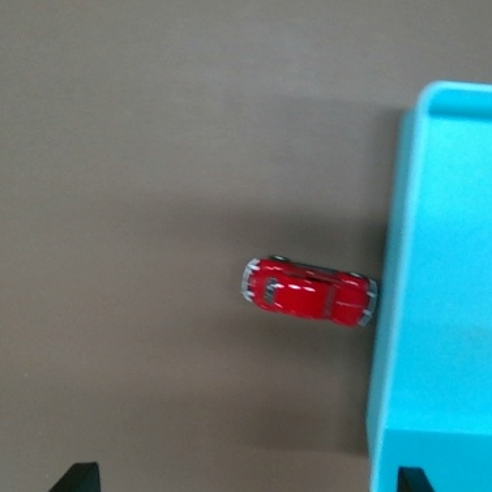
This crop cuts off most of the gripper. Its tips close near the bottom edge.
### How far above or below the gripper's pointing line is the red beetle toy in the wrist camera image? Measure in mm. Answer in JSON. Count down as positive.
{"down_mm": -37}

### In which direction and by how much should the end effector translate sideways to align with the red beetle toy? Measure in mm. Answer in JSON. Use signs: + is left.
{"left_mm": -9}

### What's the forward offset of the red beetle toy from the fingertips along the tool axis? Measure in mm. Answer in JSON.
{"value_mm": 265}

